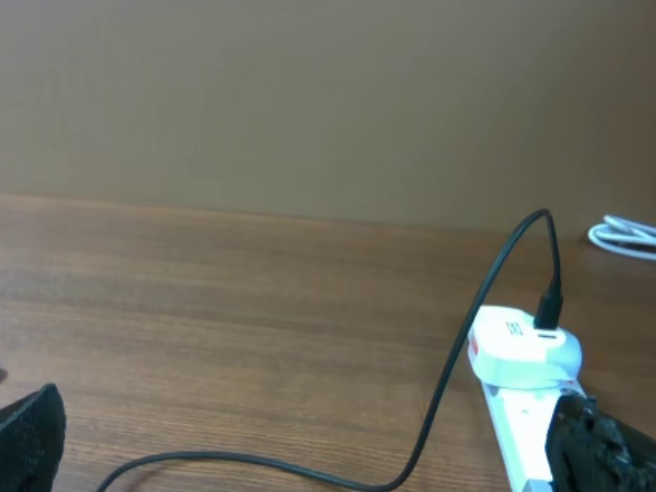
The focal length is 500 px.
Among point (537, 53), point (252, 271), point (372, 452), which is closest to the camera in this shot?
point (372, 452)

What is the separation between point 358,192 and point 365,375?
293mm

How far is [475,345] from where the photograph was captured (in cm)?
35.9

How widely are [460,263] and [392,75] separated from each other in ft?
0.737

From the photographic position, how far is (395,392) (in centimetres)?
37.3

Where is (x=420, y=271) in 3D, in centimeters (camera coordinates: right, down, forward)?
(9.7, 2.7, 53.8)

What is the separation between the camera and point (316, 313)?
45.5 cm

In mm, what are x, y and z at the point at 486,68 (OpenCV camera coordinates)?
(175, -196, 557)

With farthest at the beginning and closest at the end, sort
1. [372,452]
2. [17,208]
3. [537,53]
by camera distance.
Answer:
[17,208] → [537,53] → [372,452]

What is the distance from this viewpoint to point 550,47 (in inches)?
21.48

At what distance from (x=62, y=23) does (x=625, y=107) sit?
0.644 meters

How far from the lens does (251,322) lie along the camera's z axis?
435mm

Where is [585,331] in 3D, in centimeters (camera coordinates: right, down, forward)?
(23.1, 7.7, 46.1)

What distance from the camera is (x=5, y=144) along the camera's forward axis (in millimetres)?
614

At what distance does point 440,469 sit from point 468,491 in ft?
0.064

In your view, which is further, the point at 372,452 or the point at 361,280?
the point at 361,280

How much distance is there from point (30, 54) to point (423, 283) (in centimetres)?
51.8

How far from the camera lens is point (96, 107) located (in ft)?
1.933

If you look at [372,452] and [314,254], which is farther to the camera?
[314,254]

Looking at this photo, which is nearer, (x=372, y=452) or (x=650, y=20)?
(x=372, y=452)

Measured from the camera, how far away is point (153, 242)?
1.819 ft

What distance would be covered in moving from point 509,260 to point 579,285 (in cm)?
7.5

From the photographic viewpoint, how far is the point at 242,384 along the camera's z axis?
0.366 m
